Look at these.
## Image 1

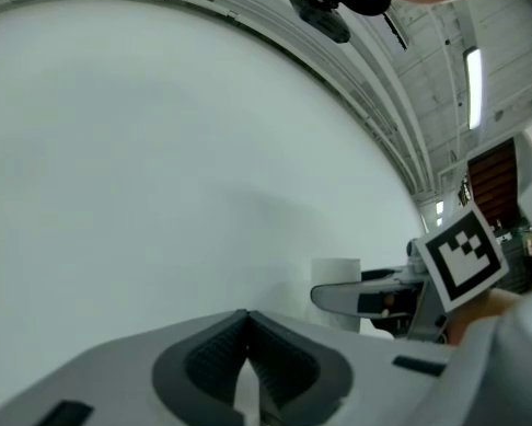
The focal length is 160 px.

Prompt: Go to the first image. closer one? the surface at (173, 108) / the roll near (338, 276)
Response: The roll near (338, 276).

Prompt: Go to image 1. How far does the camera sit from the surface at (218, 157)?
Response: Approx. 23.6 centimeters.

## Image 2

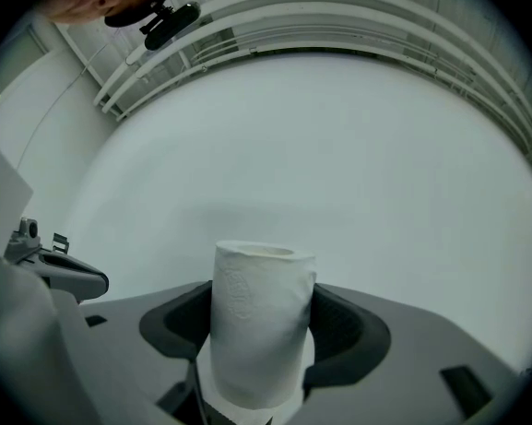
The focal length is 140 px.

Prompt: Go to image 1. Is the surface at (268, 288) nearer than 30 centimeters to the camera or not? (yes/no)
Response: Yes.

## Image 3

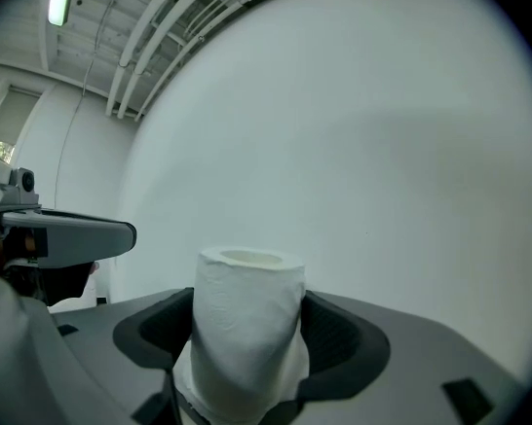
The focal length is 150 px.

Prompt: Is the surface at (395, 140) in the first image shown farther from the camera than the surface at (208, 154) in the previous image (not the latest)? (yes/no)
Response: Yes.

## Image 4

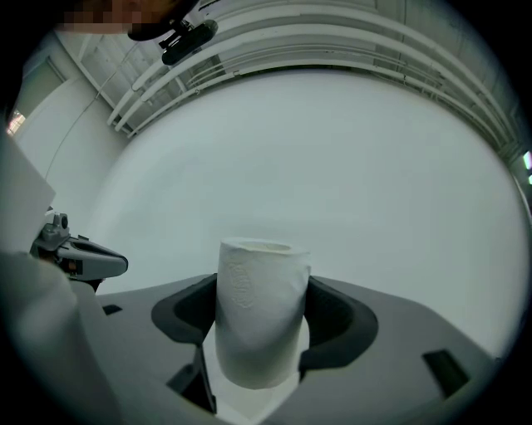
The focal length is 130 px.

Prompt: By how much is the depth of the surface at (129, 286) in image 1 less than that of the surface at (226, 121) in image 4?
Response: 28.7 centimeters.

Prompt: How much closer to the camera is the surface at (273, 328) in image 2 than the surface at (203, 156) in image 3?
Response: 18.0 centimeters.

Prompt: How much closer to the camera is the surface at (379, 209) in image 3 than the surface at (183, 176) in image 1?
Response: 7.8 centimeters.

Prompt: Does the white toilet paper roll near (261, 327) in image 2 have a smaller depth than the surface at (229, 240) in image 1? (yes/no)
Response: Yes.

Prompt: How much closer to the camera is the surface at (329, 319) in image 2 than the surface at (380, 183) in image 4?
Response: 12.6 centimeters.

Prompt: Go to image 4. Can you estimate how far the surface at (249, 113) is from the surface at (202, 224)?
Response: Approx. 42.8 centimeters.

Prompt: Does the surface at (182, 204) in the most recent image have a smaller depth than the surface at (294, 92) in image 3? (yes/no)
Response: No.

